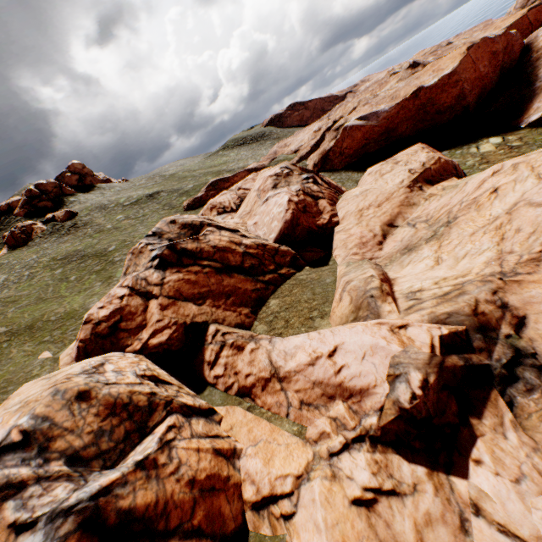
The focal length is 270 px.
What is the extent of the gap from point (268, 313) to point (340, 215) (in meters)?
12.7

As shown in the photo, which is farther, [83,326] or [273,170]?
[273,170]

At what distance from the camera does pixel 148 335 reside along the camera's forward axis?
55.4 ft

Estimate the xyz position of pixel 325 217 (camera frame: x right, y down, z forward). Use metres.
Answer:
(5.25, -5.17, 26.03)

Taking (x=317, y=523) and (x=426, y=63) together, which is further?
(x=426, y=63)

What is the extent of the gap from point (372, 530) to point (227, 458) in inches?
228

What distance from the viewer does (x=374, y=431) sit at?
1064 centimetres

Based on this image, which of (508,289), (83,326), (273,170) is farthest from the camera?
(273,170)

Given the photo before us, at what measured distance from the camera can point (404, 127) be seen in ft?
135

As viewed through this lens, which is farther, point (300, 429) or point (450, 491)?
point (300, 429)

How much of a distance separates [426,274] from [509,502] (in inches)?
422

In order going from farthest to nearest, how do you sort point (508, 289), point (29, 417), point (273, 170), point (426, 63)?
point (426, 63) > point (273, 170) > point (508, 289) > point (29, 417)

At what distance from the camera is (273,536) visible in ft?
32.0

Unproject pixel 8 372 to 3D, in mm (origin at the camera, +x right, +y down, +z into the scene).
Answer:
(-20009, 7725, 20688)

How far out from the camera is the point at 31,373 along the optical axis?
20.2 metres

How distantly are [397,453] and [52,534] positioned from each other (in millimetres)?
11022

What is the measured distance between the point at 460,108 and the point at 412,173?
26.8m

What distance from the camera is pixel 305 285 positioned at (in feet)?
68.0

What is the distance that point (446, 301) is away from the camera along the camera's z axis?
13047mm

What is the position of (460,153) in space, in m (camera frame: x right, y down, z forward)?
(23.20, -14.38, 33.22)

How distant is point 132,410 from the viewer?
1130 cm

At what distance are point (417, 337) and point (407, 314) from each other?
2.00 meters

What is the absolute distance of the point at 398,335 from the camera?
12352 millimetres
